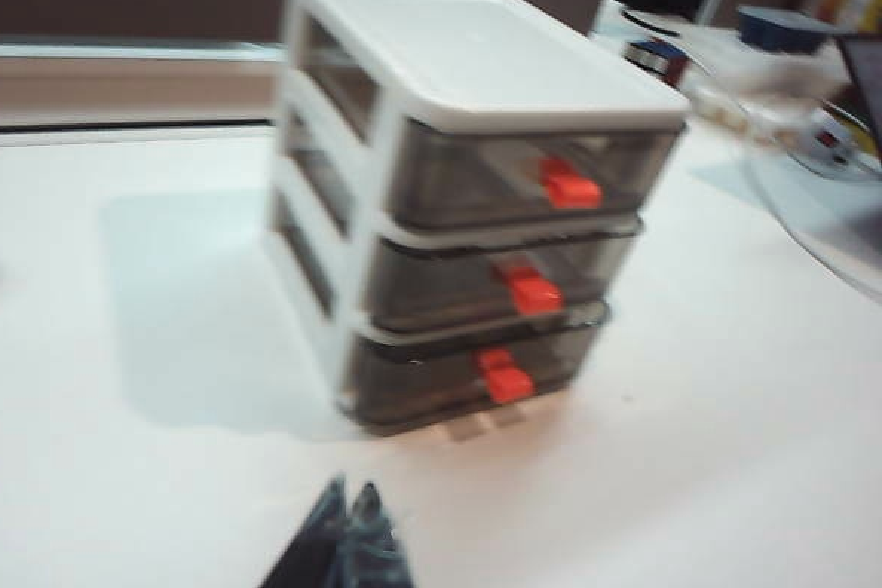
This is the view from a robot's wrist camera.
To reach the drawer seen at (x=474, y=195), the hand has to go right.
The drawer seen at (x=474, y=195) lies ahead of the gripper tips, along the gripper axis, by 16.6 cm.
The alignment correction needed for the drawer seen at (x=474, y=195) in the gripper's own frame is 2.8 cm to the right and 3.2 cm down.
